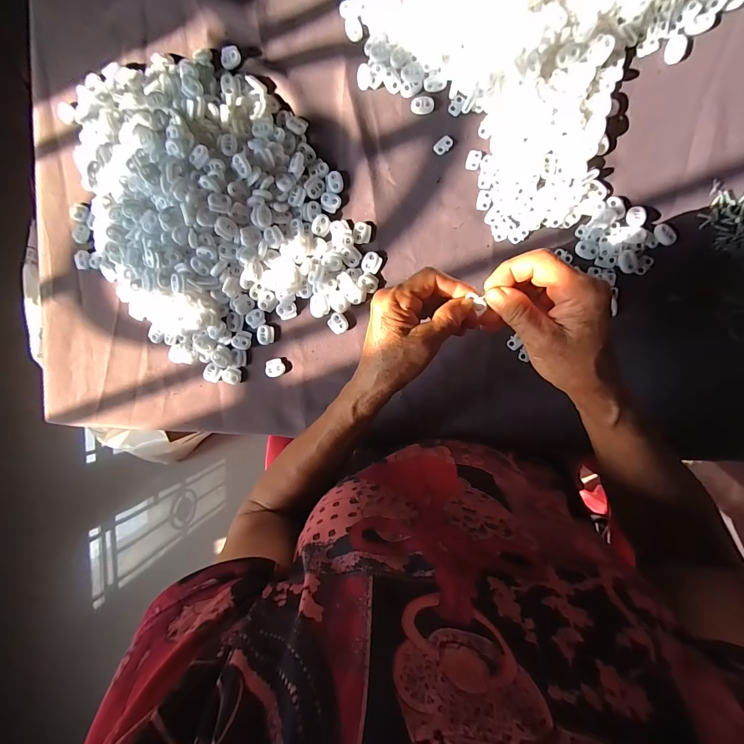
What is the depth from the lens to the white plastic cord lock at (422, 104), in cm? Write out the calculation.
Edges: (410, 105), (434, 105)
Real size across the line of sight ≈ 2.5 cm
Size in pixels = 434 - 410 = 24 px
Focal length ≈ 360 px
Distance = focal length * real size / size in pixels = 360 * 2.5 / 24 = 37.5 cm
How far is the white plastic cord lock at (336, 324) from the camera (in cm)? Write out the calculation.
Edges: (338, 312), (338, 334)
Real size across the line of sight ≈ 2.4 cm
Size in pixels = 334 - 312 = 22 px
Distance = focal length * real size / size in pixels = 360 * 2.4 / 22 = 39.3 cm
